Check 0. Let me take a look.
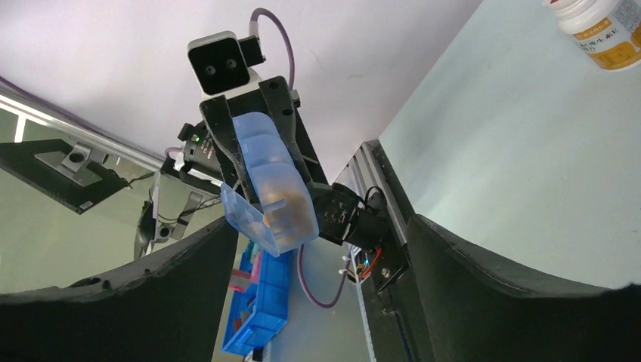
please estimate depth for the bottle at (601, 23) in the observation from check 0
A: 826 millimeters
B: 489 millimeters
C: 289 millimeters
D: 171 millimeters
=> C: 289 millimeters
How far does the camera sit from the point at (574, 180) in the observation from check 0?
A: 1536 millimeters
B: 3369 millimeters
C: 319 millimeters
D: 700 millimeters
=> C: 319 millimeters
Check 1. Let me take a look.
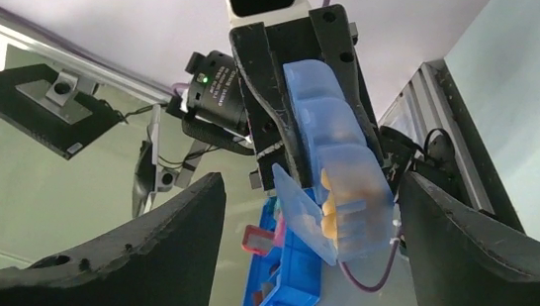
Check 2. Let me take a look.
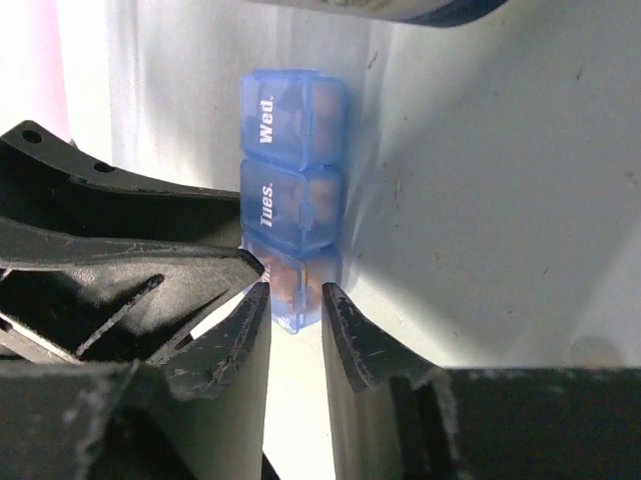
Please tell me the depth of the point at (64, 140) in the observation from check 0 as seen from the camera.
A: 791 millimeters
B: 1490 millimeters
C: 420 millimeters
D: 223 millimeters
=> A: 791 millimeters
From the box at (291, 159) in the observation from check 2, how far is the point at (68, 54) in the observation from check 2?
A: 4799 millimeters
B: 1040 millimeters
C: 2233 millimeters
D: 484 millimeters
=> D: 484 millimeters
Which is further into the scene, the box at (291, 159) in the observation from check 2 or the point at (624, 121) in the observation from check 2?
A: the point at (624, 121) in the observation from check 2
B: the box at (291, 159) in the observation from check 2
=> B: the box at (291, 159) in the observation from check 2
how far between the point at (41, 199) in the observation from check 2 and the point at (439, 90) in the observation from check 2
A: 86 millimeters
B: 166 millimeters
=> B: 166 millimeters
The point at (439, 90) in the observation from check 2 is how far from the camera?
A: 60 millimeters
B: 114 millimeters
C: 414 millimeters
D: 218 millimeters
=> B: 114 millimeters
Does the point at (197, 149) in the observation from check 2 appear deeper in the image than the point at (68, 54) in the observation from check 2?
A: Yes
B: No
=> B: No
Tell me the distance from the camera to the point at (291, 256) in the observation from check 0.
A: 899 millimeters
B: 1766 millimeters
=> A: 899 millimeters
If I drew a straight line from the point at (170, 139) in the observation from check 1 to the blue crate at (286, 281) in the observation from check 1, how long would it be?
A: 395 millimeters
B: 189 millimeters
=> A: 395 millimeters
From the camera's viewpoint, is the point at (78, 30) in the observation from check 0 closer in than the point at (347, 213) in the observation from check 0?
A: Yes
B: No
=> B: No
